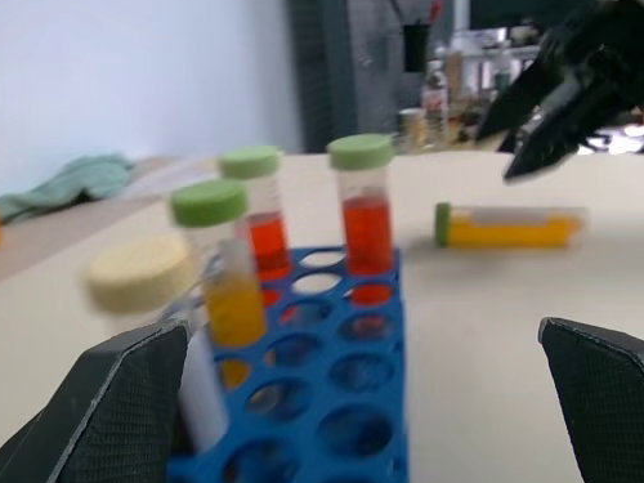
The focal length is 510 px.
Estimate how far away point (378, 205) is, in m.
0.286
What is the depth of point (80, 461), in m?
0.060
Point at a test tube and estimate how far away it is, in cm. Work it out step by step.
Location: (255, 164)
Edge pixels: (248, 147), (259, 276)
Size in the image = √((259 − 248)² + (276 − 147)²) = 129 px
Physical size ≈ 7.6 cm
Depth = focal length × physical size ÷ size in the image = 510 × 7.6 ÷ 129 = 30.0 cm
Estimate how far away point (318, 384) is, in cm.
21.3
